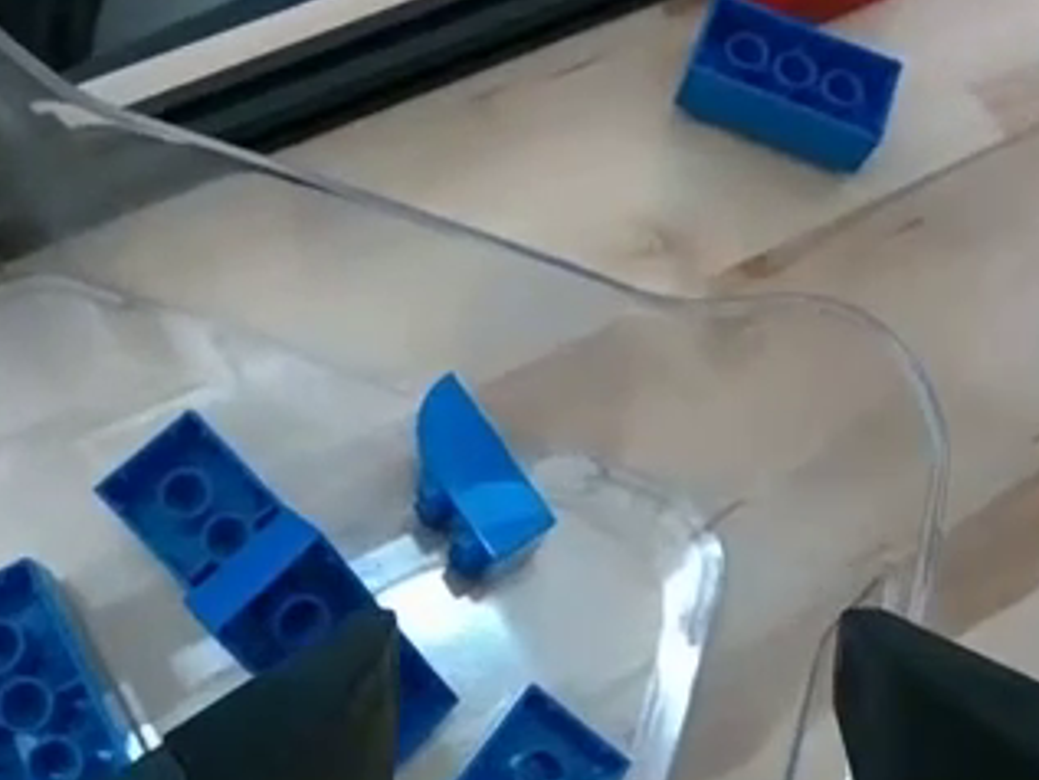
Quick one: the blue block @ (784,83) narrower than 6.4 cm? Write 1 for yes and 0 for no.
1

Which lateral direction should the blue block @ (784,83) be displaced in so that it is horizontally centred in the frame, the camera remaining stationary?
Left.

